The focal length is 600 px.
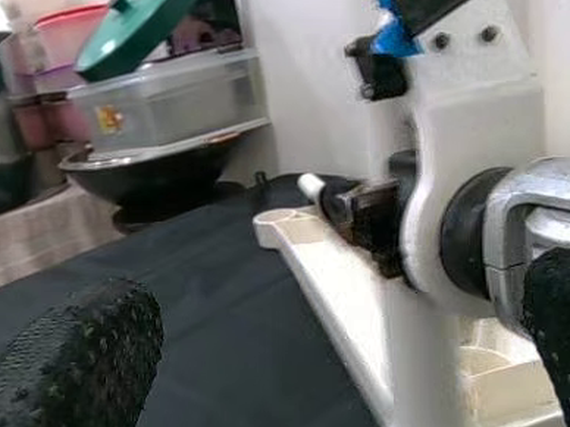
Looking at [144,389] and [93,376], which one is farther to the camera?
[144,389]

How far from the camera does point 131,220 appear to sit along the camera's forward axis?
3.435 feet

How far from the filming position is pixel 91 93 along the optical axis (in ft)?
3.648

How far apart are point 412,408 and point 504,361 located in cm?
13.6

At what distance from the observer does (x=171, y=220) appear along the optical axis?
35.47 inches

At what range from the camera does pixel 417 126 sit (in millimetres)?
220

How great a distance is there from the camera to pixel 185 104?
1059mm

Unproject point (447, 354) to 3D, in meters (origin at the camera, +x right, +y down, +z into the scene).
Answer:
(0.075, 0.066, 0.271)

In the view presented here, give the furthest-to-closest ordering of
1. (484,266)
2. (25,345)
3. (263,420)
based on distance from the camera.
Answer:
(263,420) > (484,266) > (25,345)

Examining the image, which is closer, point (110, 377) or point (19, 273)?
point (110, 377)

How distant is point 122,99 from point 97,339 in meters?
1.047

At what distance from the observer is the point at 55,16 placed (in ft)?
4.241

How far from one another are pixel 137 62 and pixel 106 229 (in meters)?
0.407

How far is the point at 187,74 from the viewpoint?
1040 mm

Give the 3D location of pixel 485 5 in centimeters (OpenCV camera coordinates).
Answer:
(7.2, -7.4, 21.4)

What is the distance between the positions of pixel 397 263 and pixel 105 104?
0.973 meters

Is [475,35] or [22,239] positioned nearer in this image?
[475,35]

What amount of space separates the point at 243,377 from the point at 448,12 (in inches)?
13.13

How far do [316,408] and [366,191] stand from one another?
0.221 metres

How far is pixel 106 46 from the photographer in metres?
1.074

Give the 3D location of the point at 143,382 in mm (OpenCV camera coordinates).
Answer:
(-23, 27, 94)

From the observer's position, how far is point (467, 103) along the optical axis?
0.213m

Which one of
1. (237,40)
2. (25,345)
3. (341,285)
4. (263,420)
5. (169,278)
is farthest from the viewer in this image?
(237,40)
